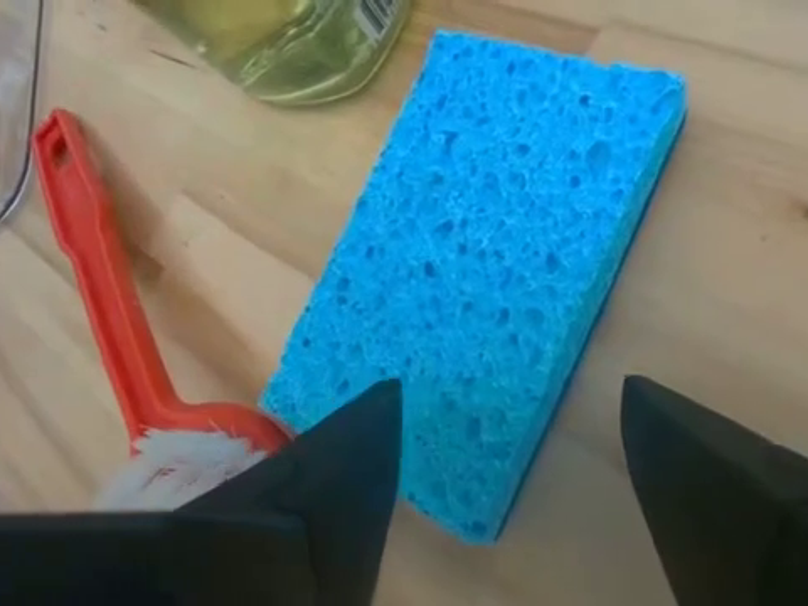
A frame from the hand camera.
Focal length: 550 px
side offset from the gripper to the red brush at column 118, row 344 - 10.4 cm left.
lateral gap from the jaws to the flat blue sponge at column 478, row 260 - 0.8 cm left.
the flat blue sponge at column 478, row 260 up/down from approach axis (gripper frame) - 2.4 cm up.
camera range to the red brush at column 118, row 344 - 14.6 cm.
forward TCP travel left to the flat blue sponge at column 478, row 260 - 1.8 cm.
